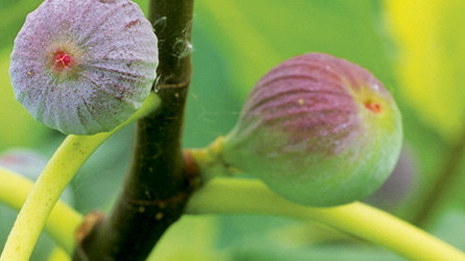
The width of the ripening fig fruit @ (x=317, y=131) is 4 cm.
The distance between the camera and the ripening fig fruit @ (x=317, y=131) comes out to 25 cm.
